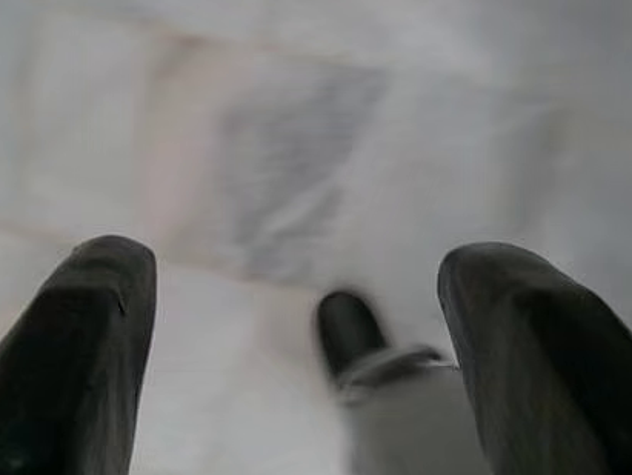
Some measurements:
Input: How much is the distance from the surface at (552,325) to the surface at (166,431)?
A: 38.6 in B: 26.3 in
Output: B
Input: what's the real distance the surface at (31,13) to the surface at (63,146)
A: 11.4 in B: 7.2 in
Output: B
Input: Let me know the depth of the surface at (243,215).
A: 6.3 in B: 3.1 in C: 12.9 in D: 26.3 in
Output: D
